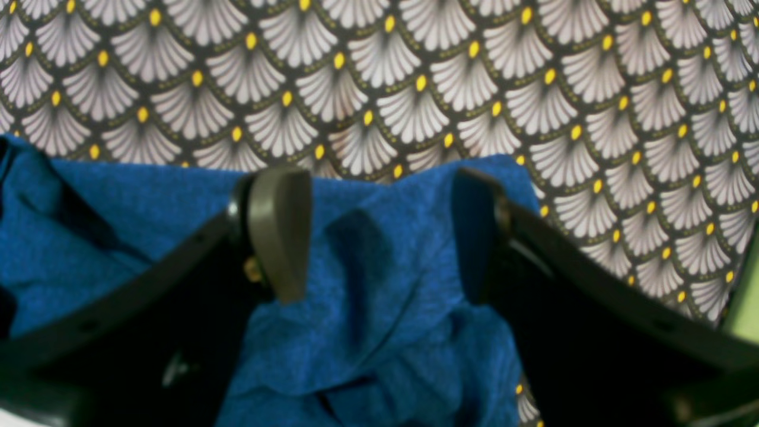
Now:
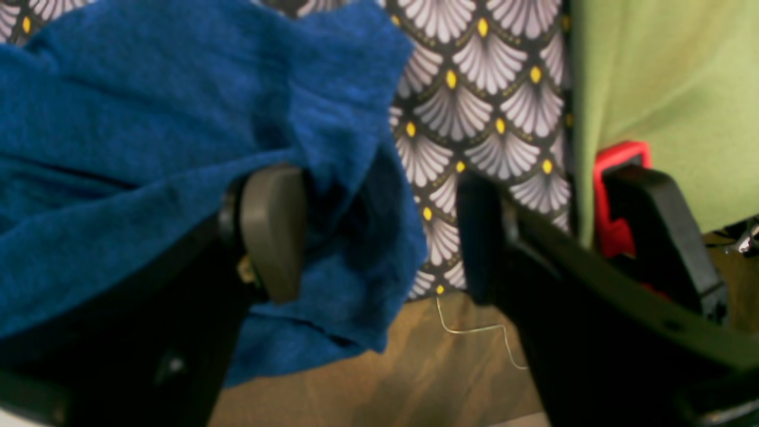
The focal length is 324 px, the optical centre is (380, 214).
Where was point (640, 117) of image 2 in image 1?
out of view
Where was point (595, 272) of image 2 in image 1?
on the gripper
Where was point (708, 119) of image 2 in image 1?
out of view
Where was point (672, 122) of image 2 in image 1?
out of view
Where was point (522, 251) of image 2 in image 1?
on the gripper
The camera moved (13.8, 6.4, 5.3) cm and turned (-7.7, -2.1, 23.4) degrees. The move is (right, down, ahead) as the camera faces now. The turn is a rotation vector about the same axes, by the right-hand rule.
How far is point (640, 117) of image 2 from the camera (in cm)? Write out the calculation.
In image 1: out of view, so can't triangulate
Estimated depth ≈ 14.8 cm
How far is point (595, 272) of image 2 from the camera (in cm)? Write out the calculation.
In image 1: it moves with the camera, so can't triangulate
Estimated depth ≈ 6.3 cm
